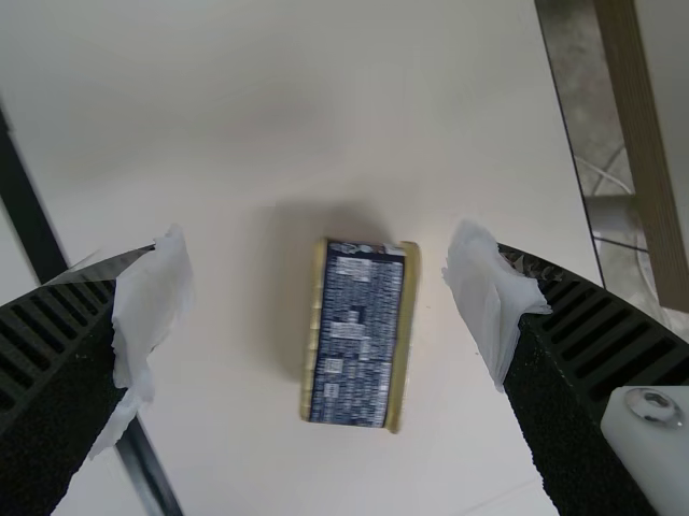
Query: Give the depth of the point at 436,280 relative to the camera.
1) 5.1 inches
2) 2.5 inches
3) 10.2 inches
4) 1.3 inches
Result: 3)
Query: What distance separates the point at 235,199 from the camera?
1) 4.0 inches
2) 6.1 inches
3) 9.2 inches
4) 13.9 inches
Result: 3)
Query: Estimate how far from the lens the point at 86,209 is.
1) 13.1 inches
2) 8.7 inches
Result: 2)
